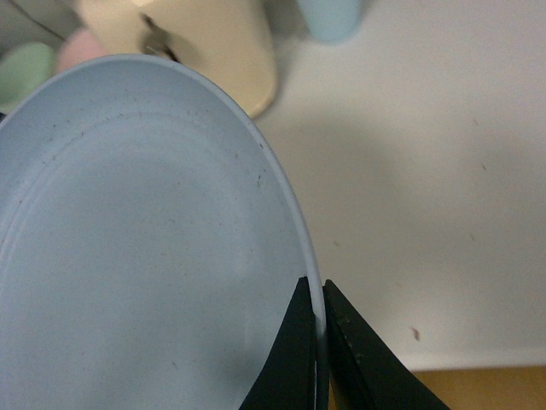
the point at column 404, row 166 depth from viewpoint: 292mm.
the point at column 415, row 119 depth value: 305mm.
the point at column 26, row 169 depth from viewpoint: 182mm.
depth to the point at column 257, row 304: 118mm.
